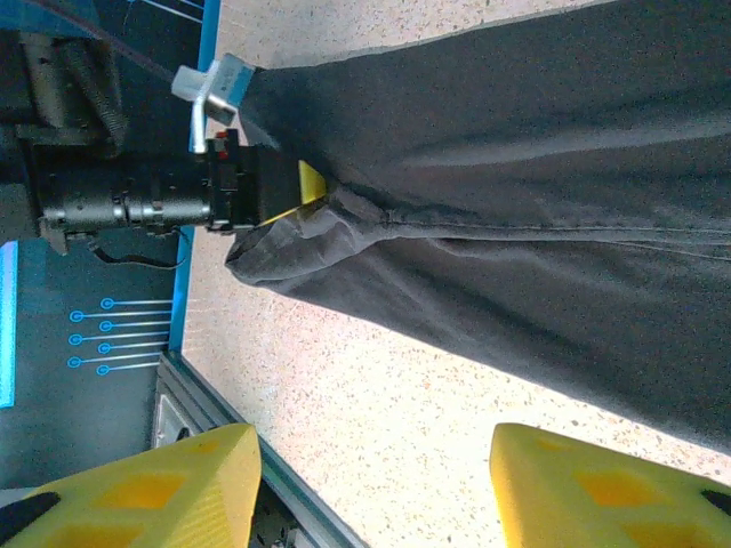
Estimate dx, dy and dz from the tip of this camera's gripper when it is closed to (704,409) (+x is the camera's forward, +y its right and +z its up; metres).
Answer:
(0.118, 0.159, -0.028)

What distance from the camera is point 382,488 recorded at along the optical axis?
37.0cm

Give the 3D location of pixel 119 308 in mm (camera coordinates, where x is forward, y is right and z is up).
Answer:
(680, -379, -46)

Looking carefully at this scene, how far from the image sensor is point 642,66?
230 mm

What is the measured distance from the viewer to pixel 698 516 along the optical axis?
0.057 meters

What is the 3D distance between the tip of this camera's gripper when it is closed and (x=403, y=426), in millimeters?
274

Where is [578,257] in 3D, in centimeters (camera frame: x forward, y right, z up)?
(25.4, 12.1, 1.2)

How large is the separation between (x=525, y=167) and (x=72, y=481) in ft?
0.896

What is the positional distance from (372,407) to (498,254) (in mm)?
173

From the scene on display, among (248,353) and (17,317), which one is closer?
(248,353)

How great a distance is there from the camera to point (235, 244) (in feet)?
1.651

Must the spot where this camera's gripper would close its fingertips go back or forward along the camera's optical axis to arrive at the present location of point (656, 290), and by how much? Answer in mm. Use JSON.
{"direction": "forward", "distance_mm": 133}

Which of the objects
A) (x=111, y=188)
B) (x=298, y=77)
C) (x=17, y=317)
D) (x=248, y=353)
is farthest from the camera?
(x=17, y=317)

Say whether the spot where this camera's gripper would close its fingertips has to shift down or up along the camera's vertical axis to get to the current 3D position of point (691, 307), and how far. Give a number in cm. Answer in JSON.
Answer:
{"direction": "up", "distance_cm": 2.0}

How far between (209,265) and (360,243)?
32.3cm

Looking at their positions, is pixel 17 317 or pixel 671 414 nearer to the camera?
pixel 671 414

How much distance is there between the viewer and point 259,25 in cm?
50.9

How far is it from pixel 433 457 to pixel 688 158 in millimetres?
248

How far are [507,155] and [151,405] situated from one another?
71.9 centimetres

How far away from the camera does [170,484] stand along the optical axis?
0.229 feet

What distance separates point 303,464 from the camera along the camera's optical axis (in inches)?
17.78

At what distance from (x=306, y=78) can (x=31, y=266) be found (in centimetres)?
46.1

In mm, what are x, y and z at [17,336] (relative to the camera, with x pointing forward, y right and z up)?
(604, -478, -79)

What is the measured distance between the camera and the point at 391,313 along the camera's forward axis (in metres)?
0.356

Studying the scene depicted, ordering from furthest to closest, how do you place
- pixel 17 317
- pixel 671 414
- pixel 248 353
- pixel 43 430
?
pixel 43 430 → pixel 17 317 → pixel 248 353 → pixel 671 414

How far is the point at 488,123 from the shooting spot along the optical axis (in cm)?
29.5

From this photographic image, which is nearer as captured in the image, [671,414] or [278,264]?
[671,414]
